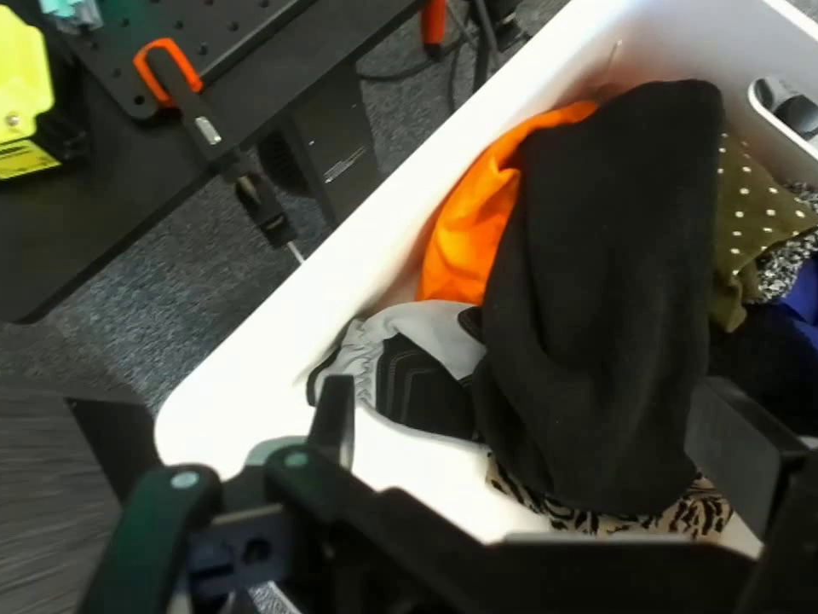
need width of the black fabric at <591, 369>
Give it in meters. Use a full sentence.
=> From the image, the width of the black fabric at <591, 369> is estimated at 0.122 m.
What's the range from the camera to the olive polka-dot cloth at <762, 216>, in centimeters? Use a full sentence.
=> Looking through the camera, the olive polka-dot cloth at <762, 216> is about 34.8 cm away.
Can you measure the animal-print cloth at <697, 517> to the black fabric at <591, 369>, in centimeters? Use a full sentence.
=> The direct distance between the animal-print cloth at <697, 517> and the black fabric at <591, 369> works out to 13.5 cm.
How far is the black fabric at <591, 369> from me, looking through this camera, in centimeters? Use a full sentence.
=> From where the picture was taken, the black fabric at <591, 369> is about 35.0 cm away.
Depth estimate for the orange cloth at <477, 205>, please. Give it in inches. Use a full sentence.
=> The range from the camera to the orange cloth at <477, 205> is 15.4 in.
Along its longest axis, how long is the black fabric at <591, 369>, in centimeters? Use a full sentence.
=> Lengthwise, the black fabric at <591, 369> comes in at around 24.7 cm.
